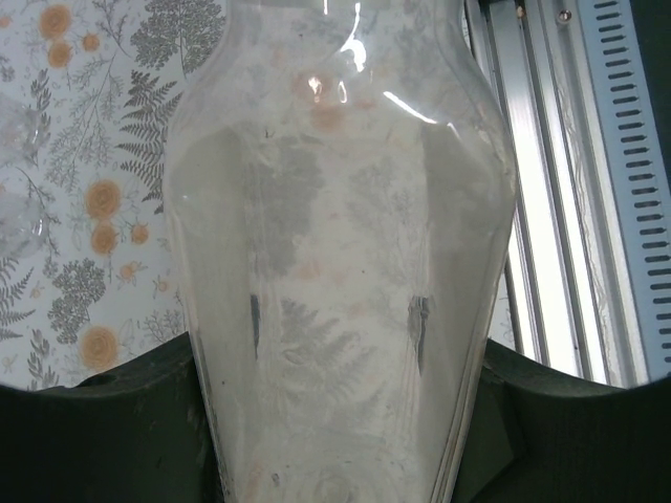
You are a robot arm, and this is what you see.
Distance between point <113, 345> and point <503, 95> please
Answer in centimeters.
42.6 centimeters
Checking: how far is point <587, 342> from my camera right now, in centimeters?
32.3 centimeters
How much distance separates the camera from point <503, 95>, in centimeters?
35.6 centimeters
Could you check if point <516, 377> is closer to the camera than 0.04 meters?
no
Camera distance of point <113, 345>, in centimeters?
39.1 centimeters
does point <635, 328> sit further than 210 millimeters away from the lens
yes
